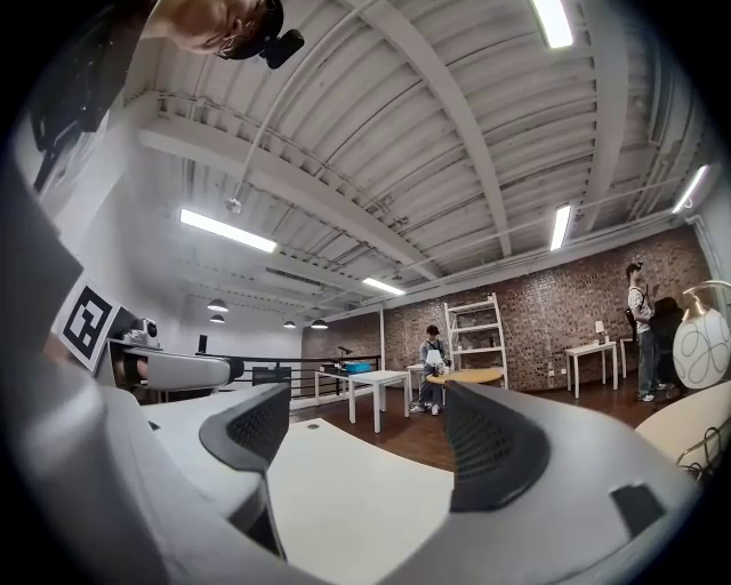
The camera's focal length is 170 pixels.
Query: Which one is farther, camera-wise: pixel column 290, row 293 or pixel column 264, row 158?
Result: pixel column 290, row 293
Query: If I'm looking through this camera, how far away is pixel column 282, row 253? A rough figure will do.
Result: ~3.3m
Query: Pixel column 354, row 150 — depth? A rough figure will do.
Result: ~1.5m
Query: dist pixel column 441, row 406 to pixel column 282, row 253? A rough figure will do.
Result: ~4.3m
